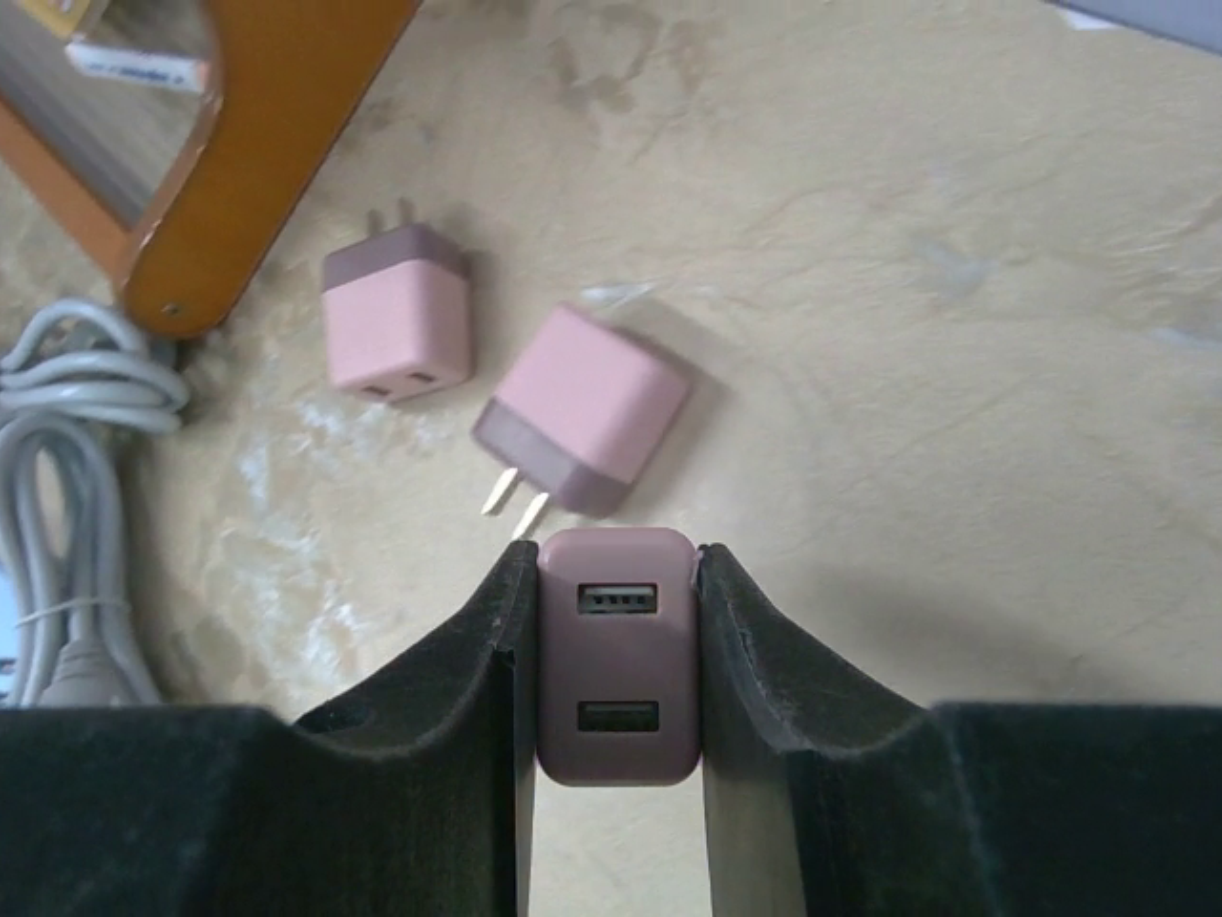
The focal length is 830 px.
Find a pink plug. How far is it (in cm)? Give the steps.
Position in the image: (579, 411)
Edge pixels: (499, 388), (636, 479)
Size in pixels = sqrt((636 - 499)^2 + (479 - 388)^2) = 164 px
True size: about 4.4 cm
Depth = focal length * true size / size in pixels = 830 * 4.4 / 164 = 22.3 cm
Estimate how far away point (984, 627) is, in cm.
18.9
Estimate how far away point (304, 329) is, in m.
0.298
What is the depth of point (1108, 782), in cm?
3.3
